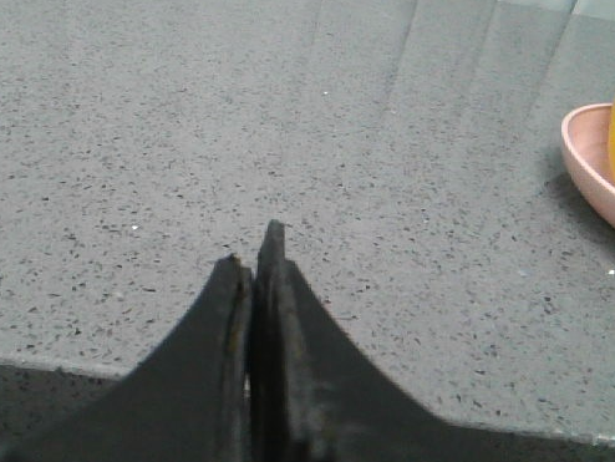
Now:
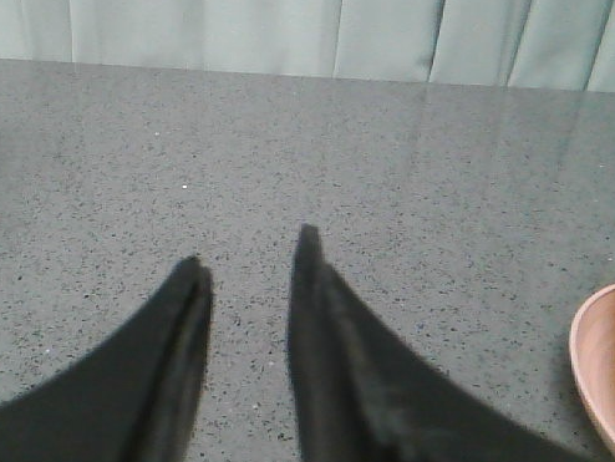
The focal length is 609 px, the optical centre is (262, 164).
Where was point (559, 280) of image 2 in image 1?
[545, 116]
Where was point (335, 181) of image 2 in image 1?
[328, 31]
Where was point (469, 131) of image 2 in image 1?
[460, 21]
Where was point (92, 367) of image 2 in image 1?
on the gripper
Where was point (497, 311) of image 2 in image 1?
[485, 127]
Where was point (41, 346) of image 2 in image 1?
[23, 88]
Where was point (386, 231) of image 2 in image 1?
[378, 67]
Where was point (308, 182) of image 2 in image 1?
[300, 29]
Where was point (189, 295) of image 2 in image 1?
on the gripper
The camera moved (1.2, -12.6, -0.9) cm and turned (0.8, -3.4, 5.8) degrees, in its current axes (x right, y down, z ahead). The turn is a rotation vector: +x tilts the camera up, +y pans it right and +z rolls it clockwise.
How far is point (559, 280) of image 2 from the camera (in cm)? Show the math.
Match in image 1: (545, 116)
Lens distortion: small
Corrected for the turn = (545, 116) rotated by (-0.8, 3.4, -5.8) degrees = (584, 92)
Disparity in y = 92 − 280 = -188 px
Pixels from centre = 92 − 164 = -72 px
Depth = (focal length × move down − pixels from centre × move ahead) / disparity = (609 × (-12.6) − (-72) × (-0.9)) / (-188) = (-7673.4 − 64.8) / (-188) = -7738.2 / (-188) = 41.2 cm
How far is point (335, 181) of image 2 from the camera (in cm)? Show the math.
Match in image 1: (328, 31)
Lens distortion: small
Corrected for the turn = (328, 31) rotated by (-0.8, 3.4, -5.8) degrees = (351, 31)
Disparity in y = 31 − 181 = -150 px
Pixels from centre = 31 − 164 = -133 px
Depth = (focal length × move down − pixels from centre × move ahead) / disparity = (609 × (-12.6) − (-133) × (-0.9)) / (-150) = (-7673.4 − 119.7) / (-150) = -7793.1 / (-150) = 52.0 cm
